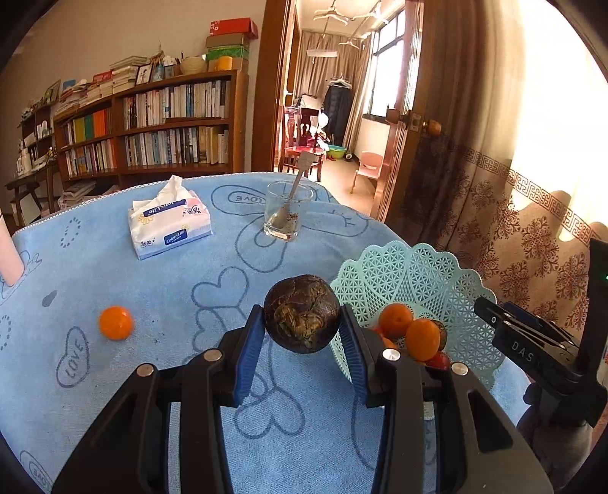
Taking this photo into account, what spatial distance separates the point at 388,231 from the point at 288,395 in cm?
30.7

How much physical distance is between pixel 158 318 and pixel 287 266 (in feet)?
0.592

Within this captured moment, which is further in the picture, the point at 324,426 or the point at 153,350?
the point at 153,350

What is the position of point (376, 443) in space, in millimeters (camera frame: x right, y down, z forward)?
(66, 171, 147)

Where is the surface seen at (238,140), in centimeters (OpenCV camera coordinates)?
(-33.2, -57.8, 110.4)

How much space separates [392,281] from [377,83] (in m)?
4.430

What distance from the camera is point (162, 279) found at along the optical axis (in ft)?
0.864

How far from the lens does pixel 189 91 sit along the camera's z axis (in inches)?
36.27

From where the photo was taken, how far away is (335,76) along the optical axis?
150.23 inches

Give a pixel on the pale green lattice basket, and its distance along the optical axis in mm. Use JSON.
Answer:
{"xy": [418, 277], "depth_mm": 281}

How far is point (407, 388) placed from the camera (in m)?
0.055

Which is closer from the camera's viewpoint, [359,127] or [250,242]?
[250,242]

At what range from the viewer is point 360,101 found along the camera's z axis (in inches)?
143.81

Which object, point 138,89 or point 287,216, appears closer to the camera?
point 287,216

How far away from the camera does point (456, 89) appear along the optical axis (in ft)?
2.107

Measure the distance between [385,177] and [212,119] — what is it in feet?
3.675

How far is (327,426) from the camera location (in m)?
0.162

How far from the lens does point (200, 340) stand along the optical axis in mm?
213
